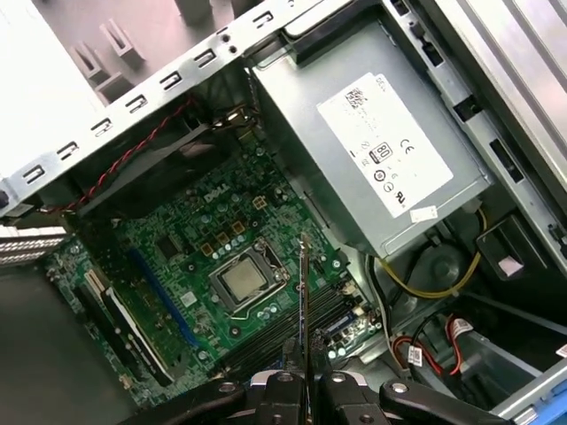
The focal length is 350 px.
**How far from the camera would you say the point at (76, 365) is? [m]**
0.308m.

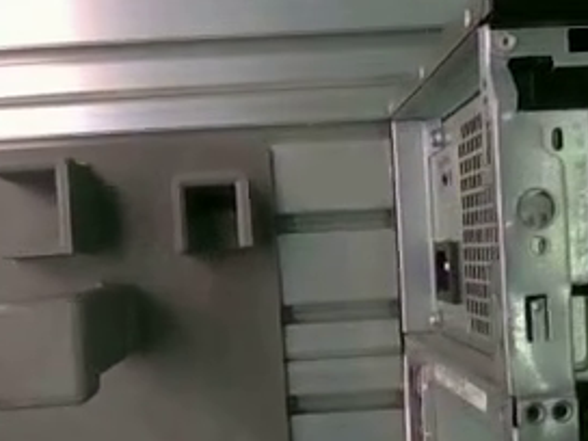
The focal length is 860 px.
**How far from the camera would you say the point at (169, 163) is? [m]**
0.368m.

